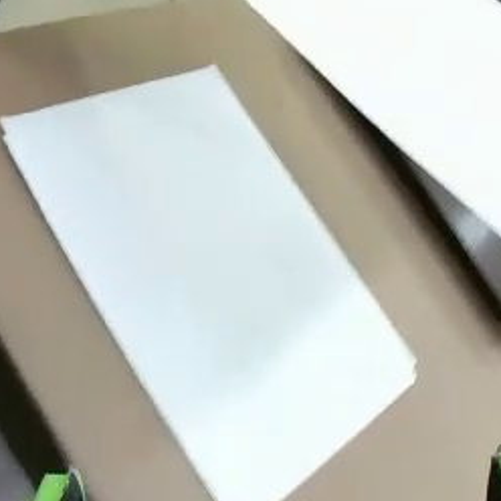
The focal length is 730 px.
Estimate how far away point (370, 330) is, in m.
0.57
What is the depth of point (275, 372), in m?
0.50
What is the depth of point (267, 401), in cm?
48.6
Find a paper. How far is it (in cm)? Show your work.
Location: (265, 354)
Edge pixels: (93, 97), (331, 455)
Size in pixels = sqrt((331 - 93)**2 + (455 - 97)**2) = 430 px
Actual size ~ 31.0 cm
Distance from the camera = focal length * actual size / size in pixels = 730 * 31.0 / 430 = 52.6 cm
